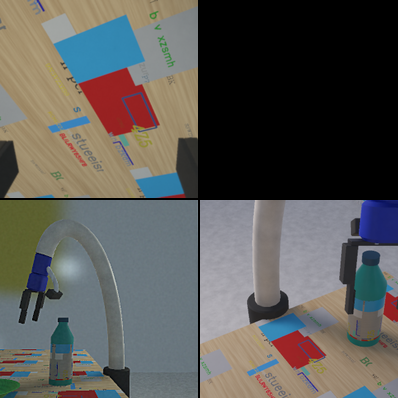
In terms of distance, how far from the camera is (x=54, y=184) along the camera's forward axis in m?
0.42

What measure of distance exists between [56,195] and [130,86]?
10.41 inches

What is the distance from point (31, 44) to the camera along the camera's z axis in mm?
275

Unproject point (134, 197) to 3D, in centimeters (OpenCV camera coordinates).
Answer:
(6.0, 16.2, 41.1)

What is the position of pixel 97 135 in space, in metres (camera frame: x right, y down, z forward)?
(-0.002, 0.049, 0.341)

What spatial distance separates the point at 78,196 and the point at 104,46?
283mm

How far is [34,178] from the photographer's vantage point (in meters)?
0.42

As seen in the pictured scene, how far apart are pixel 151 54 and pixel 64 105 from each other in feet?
0.42

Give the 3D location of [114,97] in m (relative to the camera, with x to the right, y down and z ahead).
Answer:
(0.019, -0.002, 0.299)

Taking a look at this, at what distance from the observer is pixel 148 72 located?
27.1 cm

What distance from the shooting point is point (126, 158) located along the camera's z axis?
0.36 metres

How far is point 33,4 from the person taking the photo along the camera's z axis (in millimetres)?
249

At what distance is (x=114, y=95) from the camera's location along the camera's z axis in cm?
29.7

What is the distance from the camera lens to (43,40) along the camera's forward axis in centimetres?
27.0

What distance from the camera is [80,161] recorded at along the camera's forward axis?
0.38 m
